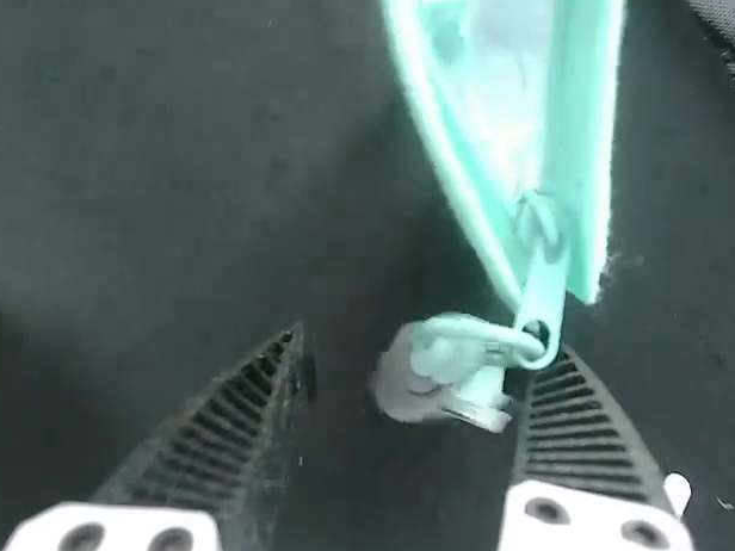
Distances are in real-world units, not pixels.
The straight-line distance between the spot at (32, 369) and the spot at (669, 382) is 308 millimetres.
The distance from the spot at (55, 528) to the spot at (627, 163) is 344 millimetres.
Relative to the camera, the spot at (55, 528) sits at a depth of 72 millimetres.
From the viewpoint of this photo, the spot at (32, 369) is 211 millimetres away.
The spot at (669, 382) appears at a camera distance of 298 millimetres.
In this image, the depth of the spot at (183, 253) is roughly 240 millimetres.
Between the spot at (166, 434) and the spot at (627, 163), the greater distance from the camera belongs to the spot at (627, 163).
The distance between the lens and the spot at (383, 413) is 246 millimetres.
